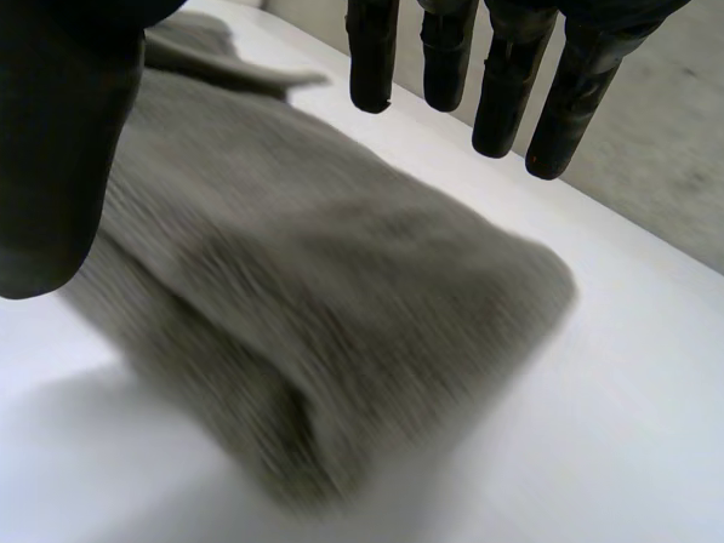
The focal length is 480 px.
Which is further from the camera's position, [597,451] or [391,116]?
[391,116]

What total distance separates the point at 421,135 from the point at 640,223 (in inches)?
11.44

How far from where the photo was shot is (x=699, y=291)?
484 millimetres

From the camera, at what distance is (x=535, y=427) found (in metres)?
0.271

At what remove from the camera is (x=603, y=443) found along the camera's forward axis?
0.914ft

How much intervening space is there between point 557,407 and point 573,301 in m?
0.121

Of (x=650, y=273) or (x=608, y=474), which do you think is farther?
(x=650, y=273)

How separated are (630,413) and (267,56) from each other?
540 mm

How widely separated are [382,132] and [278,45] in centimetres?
25.6

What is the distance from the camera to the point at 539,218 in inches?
19.26

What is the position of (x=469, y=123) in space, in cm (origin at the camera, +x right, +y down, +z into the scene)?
(15.5, -21.4, 69.2)

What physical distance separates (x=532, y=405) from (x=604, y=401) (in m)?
0.057

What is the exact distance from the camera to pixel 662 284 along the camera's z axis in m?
0.466

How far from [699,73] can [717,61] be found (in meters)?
0.018

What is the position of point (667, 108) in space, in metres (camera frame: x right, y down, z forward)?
(0.351, -0.188, 0.552)

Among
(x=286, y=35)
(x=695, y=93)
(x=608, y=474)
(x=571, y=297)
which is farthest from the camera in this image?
(x=286, y=35)

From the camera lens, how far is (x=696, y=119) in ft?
1.762

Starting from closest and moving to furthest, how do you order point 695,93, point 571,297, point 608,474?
point 608,474 → point 571,297 → point 695,93

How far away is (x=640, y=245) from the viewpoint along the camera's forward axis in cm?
53.5

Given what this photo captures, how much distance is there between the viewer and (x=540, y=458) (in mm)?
256

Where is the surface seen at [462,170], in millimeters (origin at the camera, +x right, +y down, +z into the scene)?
(110, -111, 527)

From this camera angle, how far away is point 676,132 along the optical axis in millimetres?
551

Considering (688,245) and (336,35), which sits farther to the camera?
(336,35)
